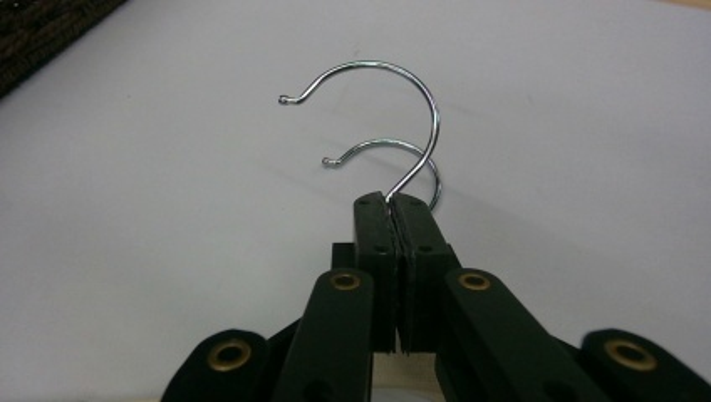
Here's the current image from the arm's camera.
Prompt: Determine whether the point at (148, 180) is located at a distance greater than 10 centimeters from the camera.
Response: yes

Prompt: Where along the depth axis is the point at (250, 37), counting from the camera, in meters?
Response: 0.219 meters or so.

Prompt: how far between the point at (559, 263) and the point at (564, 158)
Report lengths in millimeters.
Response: 48 millimeters

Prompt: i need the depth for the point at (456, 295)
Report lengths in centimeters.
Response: Roughly 6.7 centimeters from the viewpoint.

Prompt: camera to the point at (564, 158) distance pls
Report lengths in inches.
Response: 6.1 inches or so.

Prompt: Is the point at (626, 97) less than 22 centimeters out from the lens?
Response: yes

